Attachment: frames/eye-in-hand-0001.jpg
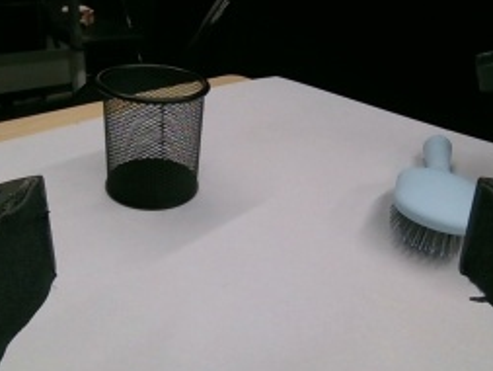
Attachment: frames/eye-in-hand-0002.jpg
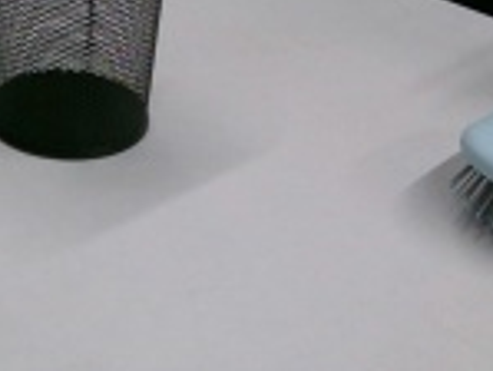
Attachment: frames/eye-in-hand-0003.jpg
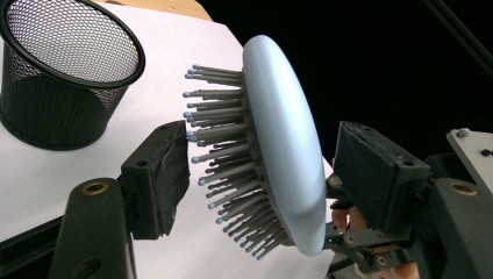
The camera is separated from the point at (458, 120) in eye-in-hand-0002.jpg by 45 cm.
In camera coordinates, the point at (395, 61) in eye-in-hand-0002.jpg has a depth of 51 cm.
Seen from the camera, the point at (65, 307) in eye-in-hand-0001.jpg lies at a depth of 25 cm.
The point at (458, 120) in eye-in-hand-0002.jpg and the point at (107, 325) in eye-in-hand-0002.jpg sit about 28 cm from each other.
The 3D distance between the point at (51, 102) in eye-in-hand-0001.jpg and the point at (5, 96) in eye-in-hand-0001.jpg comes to 21 cm.
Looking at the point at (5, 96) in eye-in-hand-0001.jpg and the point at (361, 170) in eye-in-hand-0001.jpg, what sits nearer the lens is the point at (361, 170) in eye-in-hand-0001.jpg.
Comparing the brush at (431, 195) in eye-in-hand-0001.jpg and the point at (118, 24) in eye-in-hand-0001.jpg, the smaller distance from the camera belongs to the brush at (431, 195) in eye-in-hand-0001.jpg.
